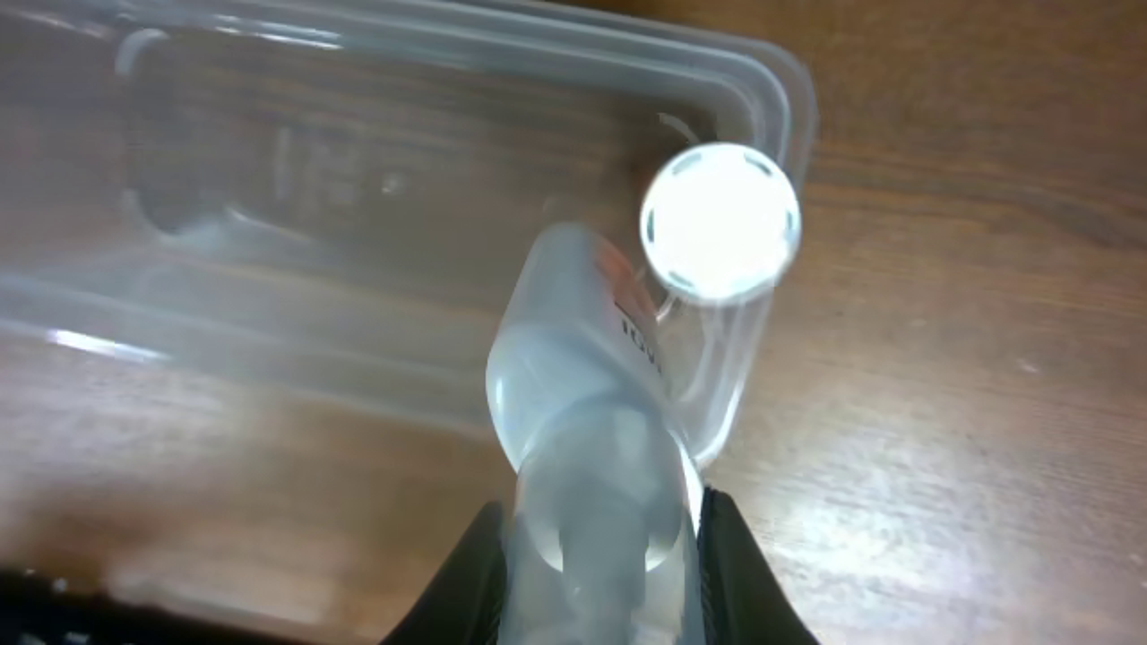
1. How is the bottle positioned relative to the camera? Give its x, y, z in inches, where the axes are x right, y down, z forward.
(0.2, 1.3, 3.3)
